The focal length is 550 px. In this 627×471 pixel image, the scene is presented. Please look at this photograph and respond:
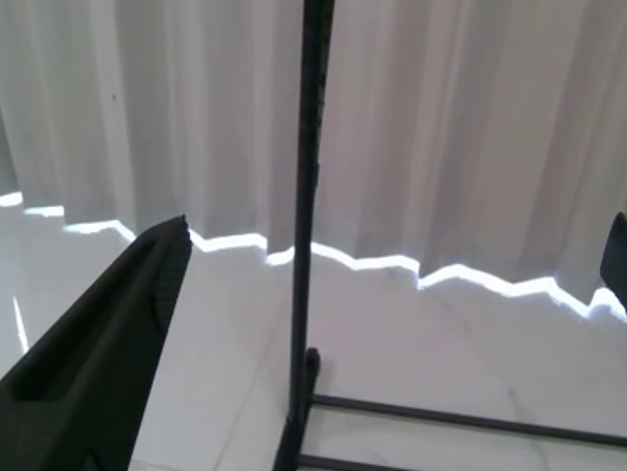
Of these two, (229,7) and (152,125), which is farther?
(152,125)

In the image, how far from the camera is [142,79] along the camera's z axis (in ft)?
4.589

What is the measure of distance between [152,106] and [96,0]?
0.265 m

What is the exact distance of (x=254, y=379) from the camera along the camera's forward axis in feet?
3.558

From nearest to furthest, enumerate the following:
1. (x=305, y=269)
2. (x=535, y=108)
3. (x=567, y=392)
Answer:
(x=305, y=269) < (x=567, y=392) < (x=535, y=108)

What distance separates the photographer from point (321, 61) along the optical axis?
634 mm

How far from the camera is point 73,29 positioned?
1378 millimetres

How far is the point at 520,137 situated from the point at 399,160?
29.4cm

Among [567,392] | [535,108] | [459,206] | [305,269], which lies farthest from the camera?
[459,206]

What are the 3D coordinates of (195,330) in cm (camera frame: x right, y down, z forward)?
(-25.0, 20.6, 120.2)

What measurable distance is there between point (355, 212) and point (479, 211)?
1.055 feet

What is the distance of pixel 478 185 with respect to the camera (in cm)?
135.1

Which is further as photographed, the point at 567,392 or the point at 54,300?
the point at 54,300

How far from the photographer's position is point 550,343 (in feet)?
4.030

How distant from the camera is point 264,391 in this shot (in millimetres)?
1058

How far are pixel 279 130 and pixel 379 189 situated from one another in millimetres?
289

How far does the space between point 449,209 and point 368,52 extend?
0.432 m

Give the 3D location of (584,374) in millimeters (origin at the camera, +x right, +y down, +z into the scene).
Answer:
(592, 303, 1144)

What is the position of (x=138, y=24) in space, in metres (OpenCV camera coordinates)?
(-0.411, -0.501, 1.343)

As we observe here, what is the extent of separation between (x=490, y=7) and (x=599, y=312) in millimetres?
790

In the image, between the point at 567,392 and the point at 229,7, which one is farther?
the point at 229,7

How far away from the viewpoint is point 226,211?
1.504m

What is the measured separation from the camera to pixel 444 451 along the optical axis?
94.8 centimetres
